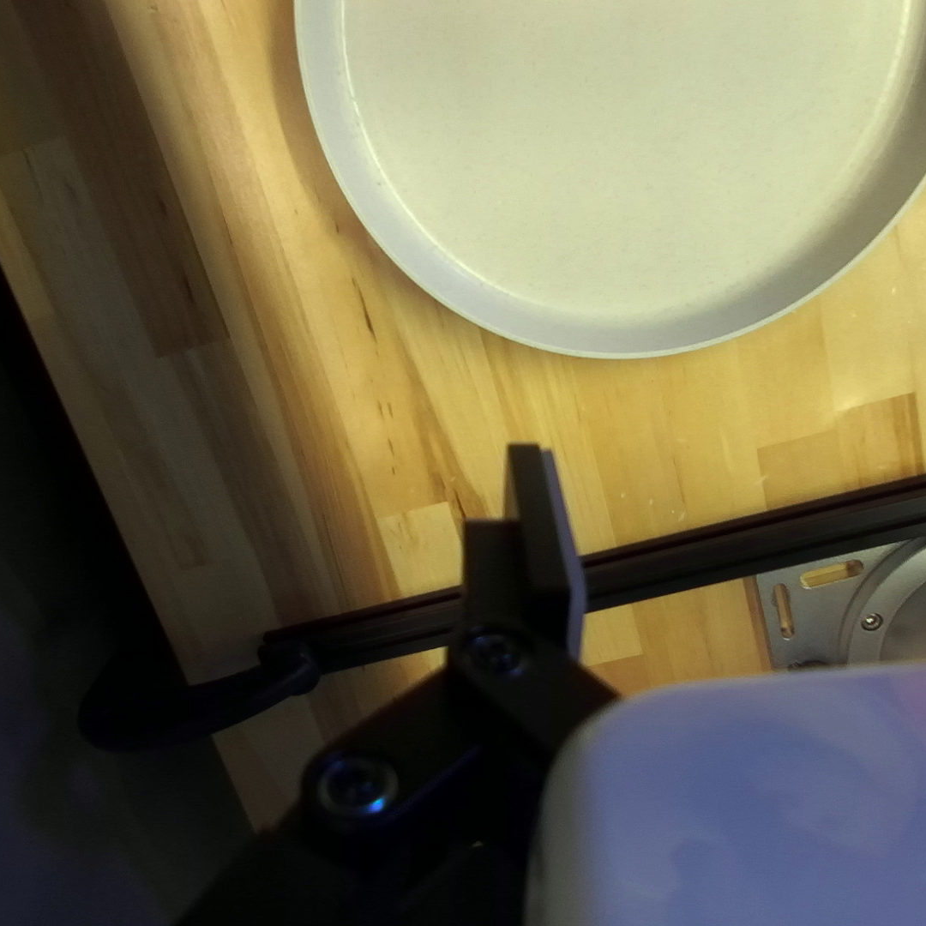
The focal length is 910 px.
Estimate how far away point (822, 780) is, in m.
0.069
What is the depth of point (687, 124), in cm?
35.5
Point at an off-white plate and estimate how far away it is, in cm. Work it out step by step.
Location: (626, 165)
Opposite edges: (337, 178), (923, 178)
Size in the image = 923 − 337 = 586 px
Physical size ≈ 22.3 cm
Distance = focal length × physical size ÷ size in the image = 910 × 22.3 ÷ 586 = 34.6 cm
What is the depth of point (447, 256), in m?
0.374
